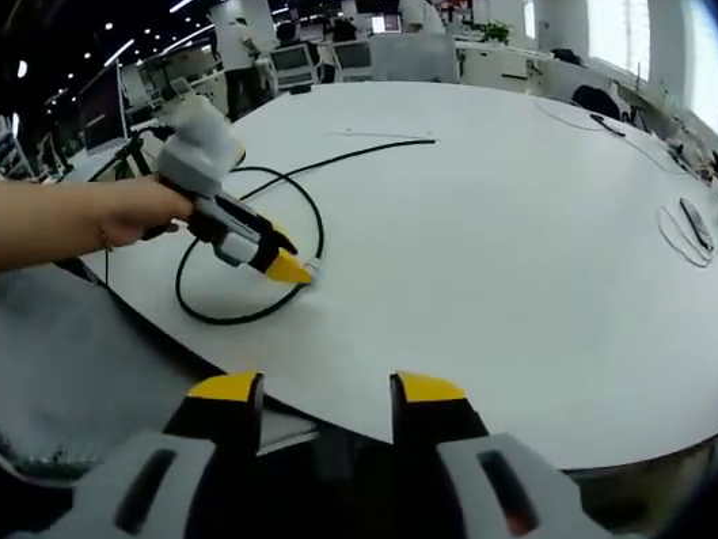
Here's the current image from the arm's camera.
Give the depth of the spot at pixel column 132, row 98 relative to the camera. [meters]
The depth is 3.224 meters.
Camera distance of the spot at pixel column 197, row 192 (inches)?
The depth is 8.3 inches.
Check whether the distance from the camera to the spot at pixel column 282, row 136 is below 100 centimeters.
yes
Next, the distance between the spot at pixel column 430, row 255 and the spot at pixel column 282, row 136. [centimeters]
Roughly 55.5 centimeters in a straight line.
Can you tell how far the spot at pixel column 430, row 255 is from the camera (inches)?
That's 13.5 inches.
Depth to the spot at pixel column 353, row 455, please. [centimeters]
Roughly 20.9 centimeters from the viewpoint.
